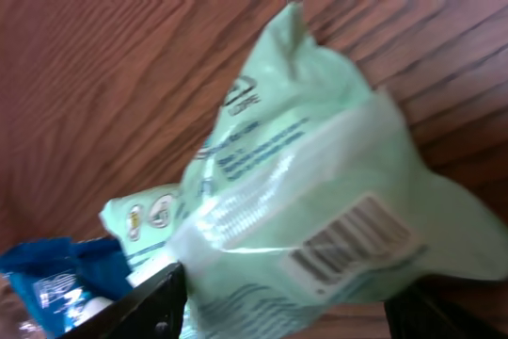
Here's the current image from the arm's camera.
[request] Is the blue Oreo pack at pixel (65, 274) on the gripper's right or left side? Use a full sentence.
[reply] To reach the blue Oreo pack at pixel (65, 274), the hand has to go left.
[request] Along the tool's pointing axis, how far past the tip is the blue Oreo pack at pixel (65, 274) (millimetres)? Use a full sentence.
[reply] To be level with the blue Oreo pack at pixel (65, 274), the gripper must still advance 20 millimetres.
